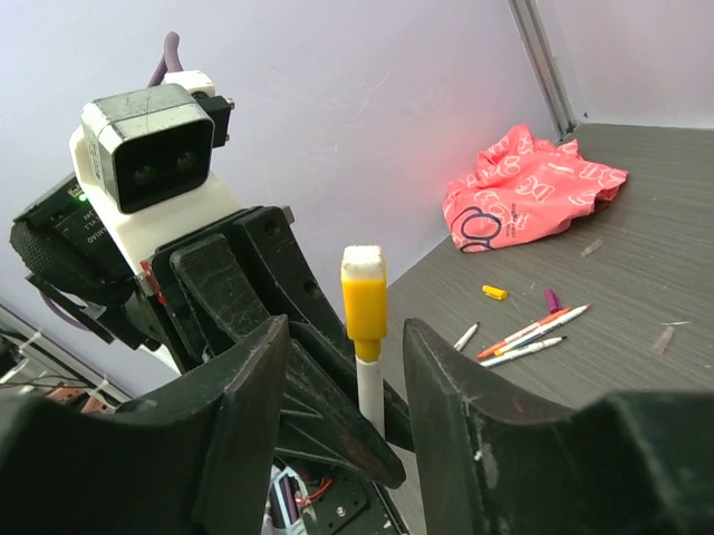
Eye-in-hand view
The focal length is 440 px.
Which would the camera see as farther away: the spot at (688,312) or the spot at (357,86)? spot at (357,86)
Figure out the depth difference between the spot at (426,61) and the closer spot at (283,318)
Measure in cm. 63.8
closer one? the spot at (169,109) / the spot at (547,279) spot at (169,109)
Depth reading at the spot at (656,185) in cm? 64.0
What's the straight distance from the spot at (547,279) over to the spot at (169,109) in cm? 58.5
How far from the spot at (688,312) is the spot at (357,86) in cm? 58.2
